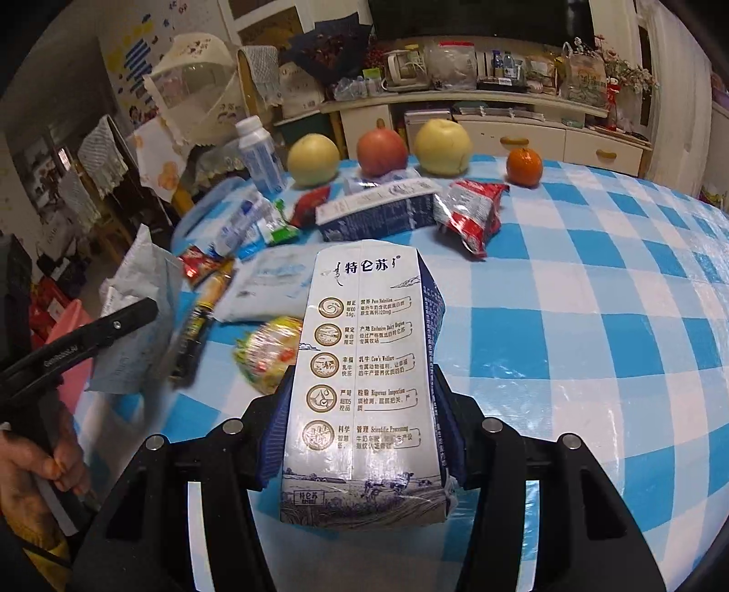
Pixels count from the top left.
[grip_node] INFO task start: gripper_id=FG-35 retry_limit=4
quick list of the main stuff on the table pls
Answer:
There's a printed carton in the gripper, a long dark box, some snack packets, a bottle with a white cap, two yellowish fruits, a red apple and a small orange fruit.
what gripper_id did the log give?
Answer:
FG-35
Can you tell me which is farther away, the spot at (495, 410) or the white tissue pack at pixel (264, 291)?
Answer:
Probably the white tissue pack at pixel (264, 291).
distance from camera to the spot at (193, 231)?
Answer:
Around 41.0 cm.
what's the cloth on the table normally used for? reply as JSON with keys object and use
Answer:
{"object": "tablecloth", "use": "covering and protecting a table"}
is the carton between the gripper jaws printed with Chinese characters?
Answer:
Yes, it is.
